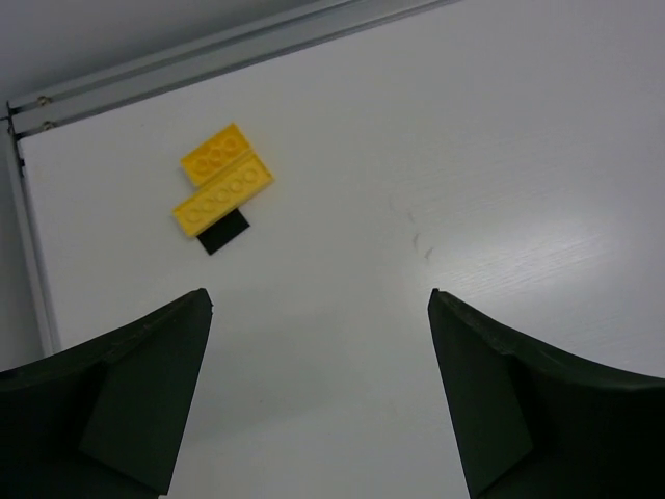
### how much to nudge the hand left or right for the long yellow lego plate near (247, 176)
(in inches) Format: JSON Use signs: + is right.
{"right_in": -2.9}

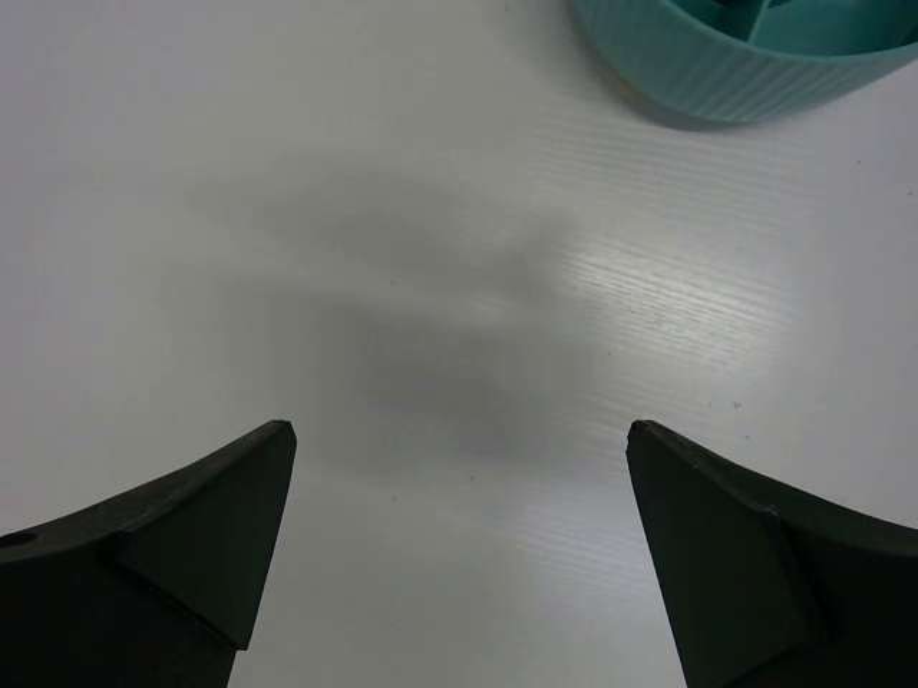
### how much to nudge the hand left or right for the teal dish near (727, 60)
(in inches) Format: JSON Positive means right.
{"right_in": 3.2}

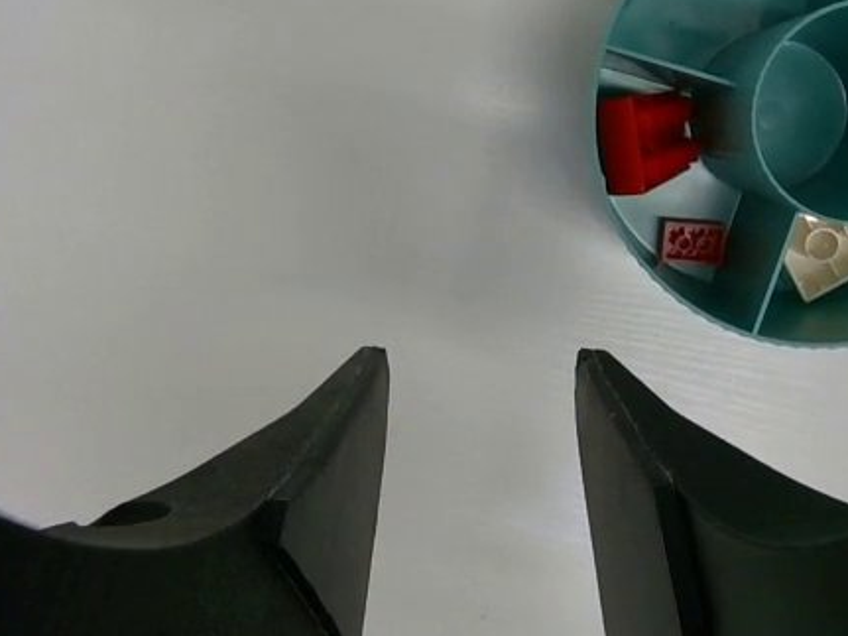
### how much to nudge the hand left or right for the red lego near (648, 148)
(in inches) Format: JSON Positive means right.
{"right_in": 2.2}

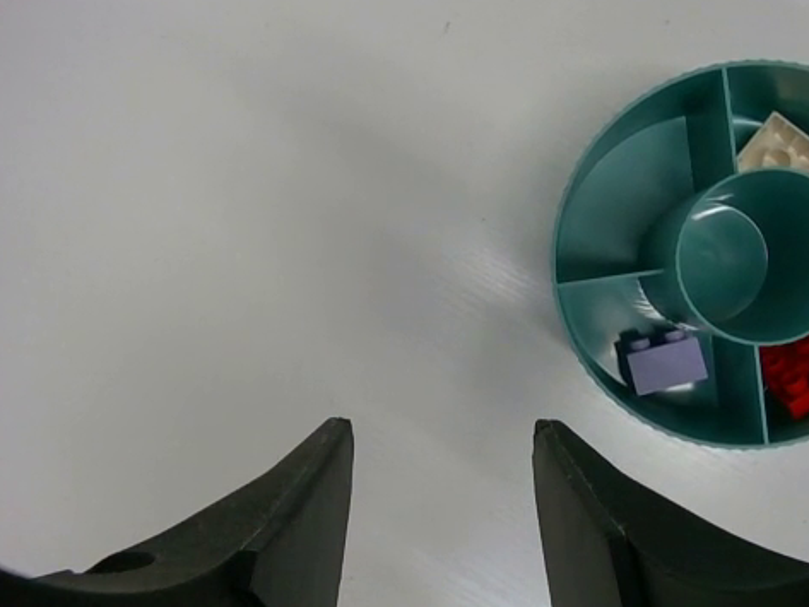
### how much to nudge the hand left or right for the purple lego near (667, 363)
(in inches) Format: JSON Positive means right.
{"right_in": 3.9}

